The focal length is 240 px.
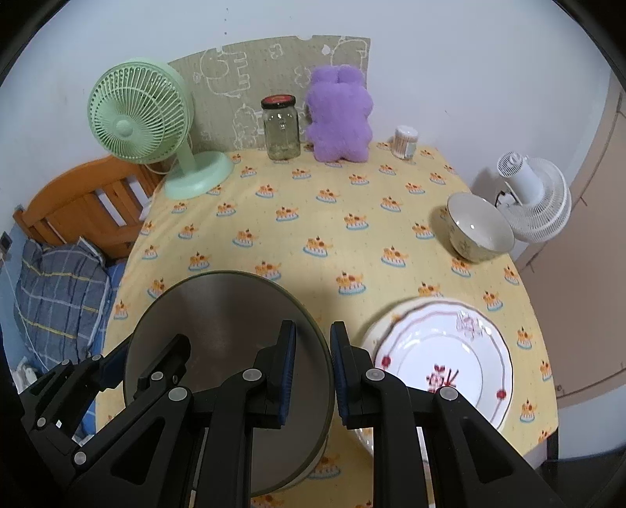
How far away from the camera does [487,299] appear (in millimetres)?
295

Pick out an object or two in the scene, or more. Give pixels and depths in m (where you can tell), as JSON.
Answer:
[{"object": "purple plush toy", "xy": [339, 115], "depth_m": 0.404}, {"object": "dark lid", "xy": [228, 312], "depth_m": 0.141}, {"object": "small cotton swab pot", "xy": [406, 141], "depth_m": 0.458}, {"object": "white fan", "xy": [536, 199]}, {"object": "green desk fan", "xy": [145, 120], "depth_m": 0.249}]

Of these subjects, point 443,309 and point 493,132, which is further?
point 493,132

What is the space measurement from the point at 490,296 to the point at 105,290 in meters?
1.066

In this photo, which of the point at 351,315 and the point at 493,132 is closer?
the point at 351,315

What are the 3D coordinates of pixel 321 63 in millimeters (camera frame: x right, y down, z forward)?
(21, -441, 379)

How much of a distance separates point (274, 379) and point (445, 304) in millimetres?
233

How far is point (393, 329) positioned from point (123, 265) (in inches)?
37.46

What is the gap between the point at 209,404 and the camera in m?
0.068

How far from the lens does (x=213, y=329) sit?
0.473ft

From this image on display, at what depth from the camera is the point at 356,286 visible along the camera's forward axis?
31.9 centimetres

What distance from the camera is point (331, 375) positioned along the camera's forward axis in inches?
3.87

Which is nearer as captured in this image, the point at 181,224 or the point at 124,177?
the point at 181,224

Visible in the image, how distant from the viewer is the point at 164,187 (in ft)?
1.557

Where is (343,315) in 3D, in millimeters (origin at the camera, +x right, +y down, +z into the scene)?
(40, 60, 296)

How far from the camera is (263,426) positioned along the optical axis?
2.57 inches

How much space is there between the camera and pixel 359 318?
29.3 cm

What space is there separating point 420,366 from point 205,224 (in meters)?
0.395
